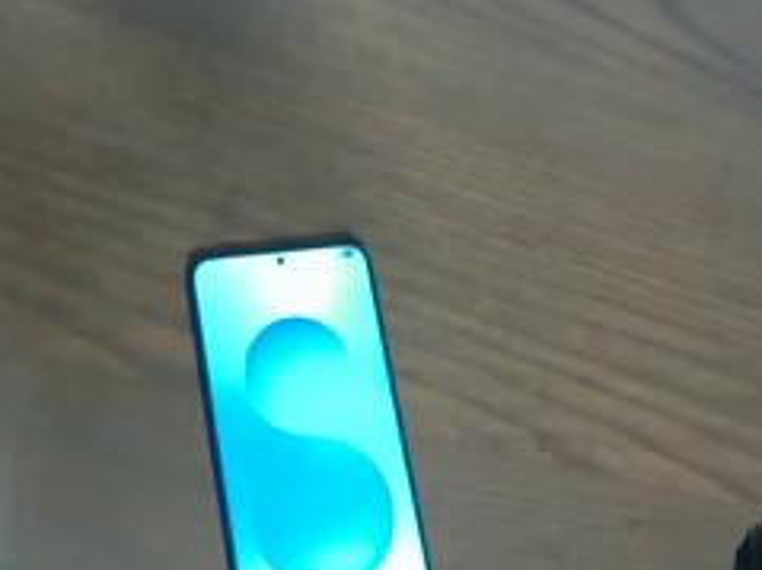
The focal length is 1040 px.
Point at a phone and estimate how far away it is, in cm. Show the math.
Location: (326, 555)
Opposite edges: (216, 472), (405, 443)
Apparent size = √((405 − 216)² + (472 − 443)²) = 191 px
True size ≈ 7.5 cm
Depth = focal length × true size / apparent size = 1040 × 7.5 / 191 = 40.8 cm
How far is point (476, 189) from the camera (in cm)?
45.3
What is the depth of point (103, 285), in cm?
39.5
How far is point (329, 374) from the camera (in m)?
0.399
